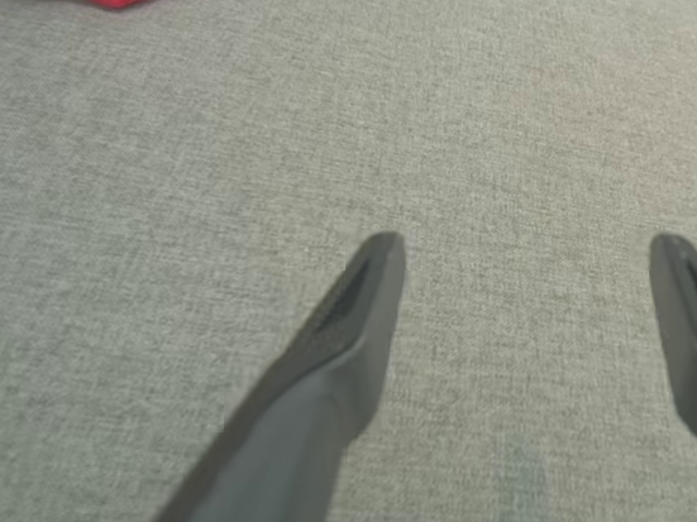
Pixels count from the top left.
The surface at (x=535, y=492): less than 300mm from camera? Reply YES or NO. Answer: YES
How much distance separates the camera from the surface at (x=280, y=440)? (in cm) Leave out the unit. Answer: 6.9
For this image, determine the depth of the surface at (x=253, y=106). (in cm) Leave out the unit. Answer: 19.7
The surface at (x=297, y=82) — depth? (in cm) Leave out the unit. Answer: 20.5
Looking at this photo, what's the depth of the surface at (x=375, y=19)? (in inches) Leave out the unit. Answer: 9.1
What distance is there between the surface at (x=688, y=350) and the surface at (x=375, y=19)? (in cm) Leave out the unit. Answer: 19.2
